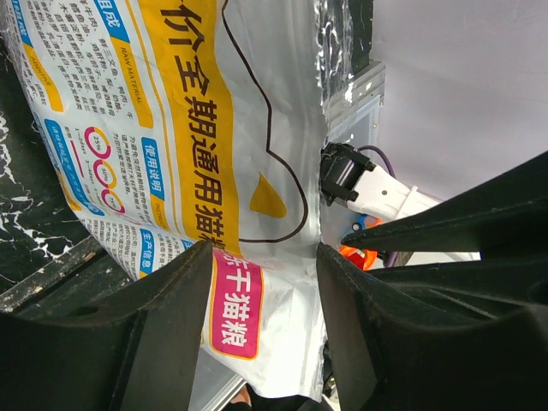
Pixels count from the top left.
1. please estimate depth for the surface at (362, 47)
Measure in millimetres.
600 mm from the camera.
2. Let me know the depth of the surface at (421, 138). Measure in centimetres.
About 68.6 cm.
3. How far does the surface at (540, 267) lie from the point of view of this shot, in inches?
That's 4.8 in.
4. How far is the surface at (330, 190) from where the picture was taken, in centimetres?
It's roughly 45.4 cm from the lens.
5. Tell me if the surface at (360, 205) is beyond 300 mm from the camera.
yes
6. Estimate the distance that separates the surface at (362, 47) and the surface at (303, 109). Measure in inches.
Straight line: 22.7 in.
